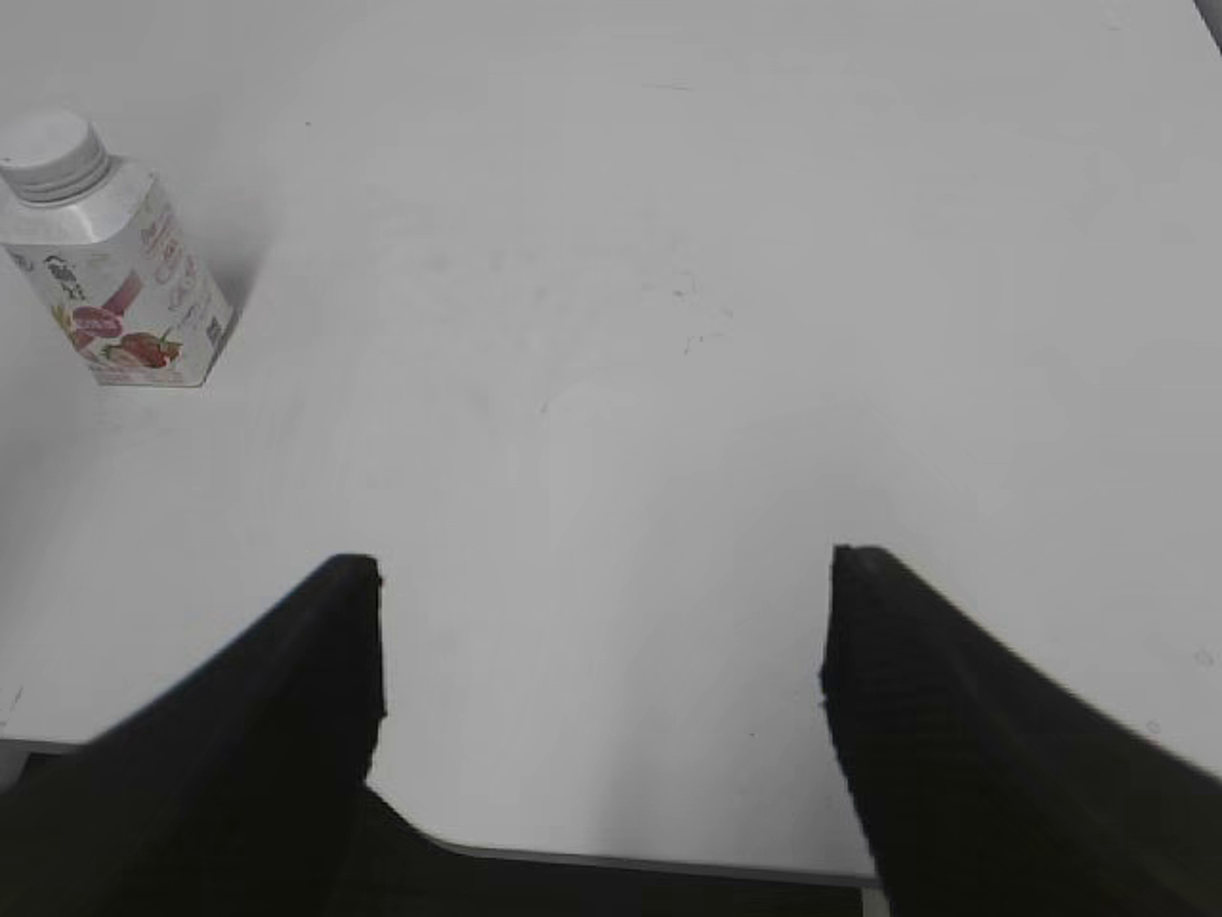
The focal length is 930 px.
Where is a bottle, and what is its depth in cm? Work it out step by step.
Pixel: (90, 234)
Edges: (40, 299), (171, 207)
Size in pixels = √((171 - 40)² + (299 - 207)²) = 160 px
True size ≈ 6.8 cm
Depth = focal length · true size / size in pixels = 930 · 6.8 / 160 = 39.5 cm
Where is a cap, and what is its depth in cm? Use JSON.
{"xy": [52, 153], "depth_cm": 37.3}
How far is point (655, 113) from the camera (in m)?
0.556
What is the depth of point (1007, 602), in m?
0.363
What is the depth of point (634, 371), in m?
0.441
